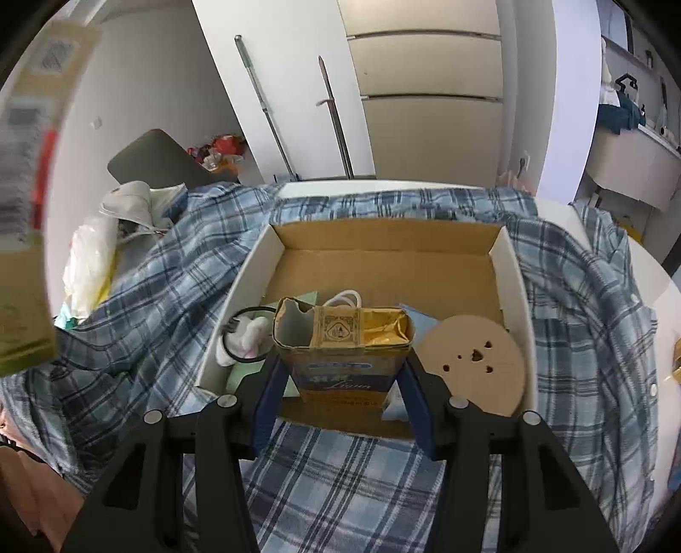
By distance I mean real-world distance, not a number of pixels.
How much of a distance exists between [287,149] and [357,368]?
1.744m

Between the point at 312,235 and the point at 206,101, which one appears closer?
the point at 312,235

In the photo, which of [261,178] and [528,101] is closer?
[528,101]

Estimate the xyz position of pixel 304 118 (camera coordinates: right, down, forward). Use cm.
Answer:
(-21.0, -99.5, 133.7)

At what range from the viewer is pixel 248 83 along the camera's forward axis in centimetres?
116.0

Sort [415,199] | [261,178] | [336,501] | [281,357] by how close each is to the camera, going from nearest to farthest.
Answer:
[281,357], [336,501], [415,199], [261,178]

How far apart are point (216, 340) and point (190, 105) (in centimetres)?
313.8

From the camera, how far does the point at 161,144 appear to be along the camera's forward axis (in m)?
0.708

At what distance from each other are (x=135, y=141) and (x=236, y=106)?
2.919 ft

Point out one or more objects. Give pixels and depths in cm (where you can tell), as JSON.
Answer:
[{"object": "black ring", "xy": [252, 335]}, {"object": "torn-open blue pack", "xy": [341, 354], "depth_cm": 9.5}, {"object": "tan disc", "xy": [471, 362], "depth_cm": 14.6}]

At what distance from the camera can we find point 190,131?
2.176m

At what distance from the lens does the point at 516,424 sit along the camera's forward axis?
63mm

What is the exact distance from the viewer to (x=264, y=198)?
37.4 centimetres

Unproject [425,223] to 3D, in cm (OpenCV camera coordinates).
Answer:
(7.9, -5.6, 22.9)

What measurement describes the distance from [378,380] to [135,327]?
1.035ft

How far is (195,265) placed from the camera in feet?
0.964

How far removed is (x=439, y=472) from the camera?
138 millimetres

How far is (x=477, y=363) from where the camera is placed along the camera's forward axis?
0.145m
